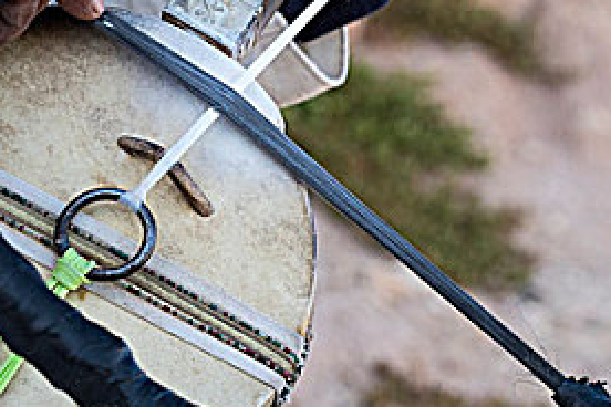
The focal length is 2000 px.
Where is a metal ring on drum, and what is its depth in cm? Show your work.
Pixel: (109, 197)
Edges: (63, 211), (151, 255)
Apparent size = √((151 - 63)² + (255 - 211)²) = 98 px
Physical size ≈ 3.5 cm
Depth = focal length · physical size / apparent size = 2000 · 3.5 / 98 = 71.4 cm
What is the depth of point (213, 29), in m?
0.773
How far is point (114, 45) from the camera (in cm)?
77.8
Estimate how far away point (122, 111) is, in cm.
76.2
